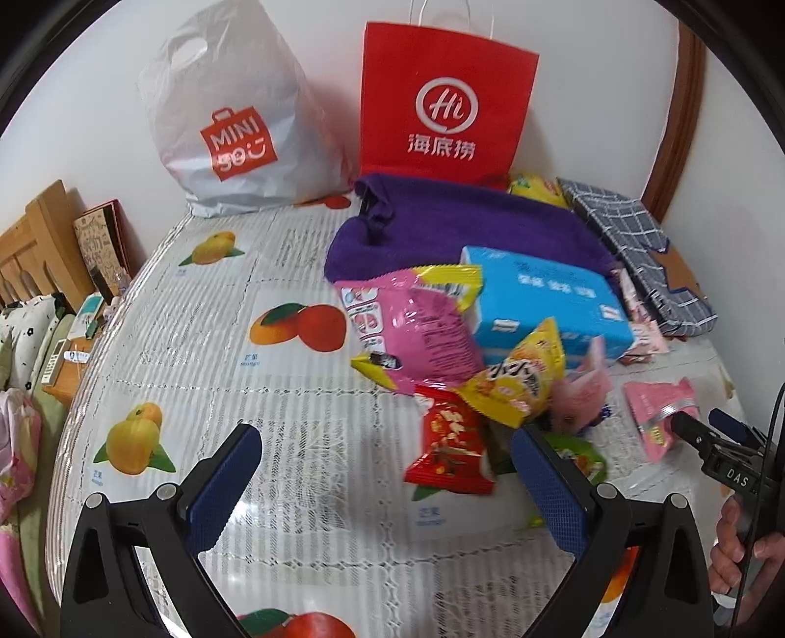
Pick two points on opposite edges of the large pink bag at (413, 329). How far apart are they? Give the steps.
Real size ≈ 7.9 cm
Endpoints: (406, 269), (421, 384)
Apparent size = √((421 − 406)² + (384 − 269)²) = 116 px
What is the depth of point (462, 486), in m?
0.165
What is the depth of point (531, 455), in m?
0.092
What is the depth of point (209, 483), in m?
0.068
